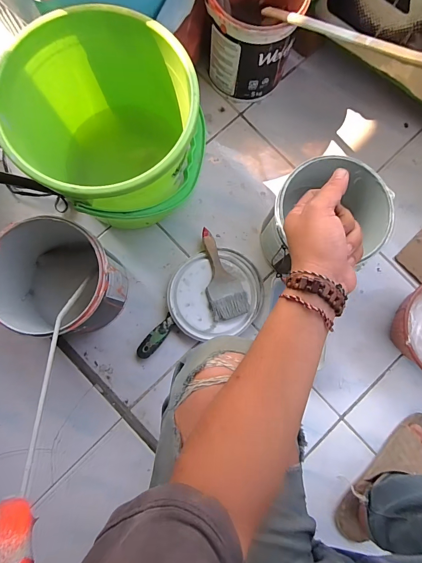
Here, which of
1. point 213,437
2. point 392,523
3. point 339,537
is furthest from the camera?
point 339,537

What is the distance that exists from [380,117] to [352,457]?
720 mm

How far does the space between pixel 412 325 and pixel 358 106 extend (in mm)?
498

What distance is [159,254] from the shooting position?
2.211 feet

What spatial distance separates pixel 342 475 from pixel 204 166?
67.9 centimetres

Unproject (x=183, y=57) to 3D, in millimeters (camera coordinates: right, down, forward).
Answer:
(-38, -315, 455)

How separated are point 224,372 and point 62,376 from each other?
0.40 m

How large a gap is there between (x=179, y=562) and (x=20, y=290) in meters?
0.49

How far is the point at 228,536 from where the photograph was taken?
23.8 cm

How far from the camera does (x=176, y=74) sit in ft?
1.62

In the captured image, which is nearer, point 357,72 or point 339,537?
point 339,537

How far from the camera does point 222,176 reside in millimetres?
698

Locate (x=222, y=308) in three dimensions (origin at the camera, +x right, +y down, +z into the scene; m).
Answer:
(0.021, 0.051, 0.616)

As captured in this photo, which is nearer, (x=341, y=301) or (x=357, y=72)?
(x=341, y=301)

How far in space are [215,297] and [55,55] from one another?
47.0 centimetres

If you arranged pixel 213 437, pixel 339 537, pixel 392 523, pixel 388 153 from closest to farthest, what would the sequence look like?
pixel 213 437 → pixel 392 523 → pixel 339 537 → pixel 388 153

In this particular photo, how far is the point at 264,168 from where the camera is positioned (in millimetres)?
700

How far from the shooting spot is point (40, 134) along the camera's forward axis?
1.803ft

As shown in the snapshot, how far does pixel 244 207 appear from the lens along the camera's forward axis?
2.257ft

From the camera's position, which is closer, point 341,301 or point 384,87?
point 341,301

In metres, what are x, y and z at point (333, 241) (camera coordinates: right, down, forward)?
(0.100, -0.032, 0.265)

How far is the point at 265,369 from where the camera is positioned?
268 mm

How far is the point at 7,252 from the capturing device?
1.662 ft
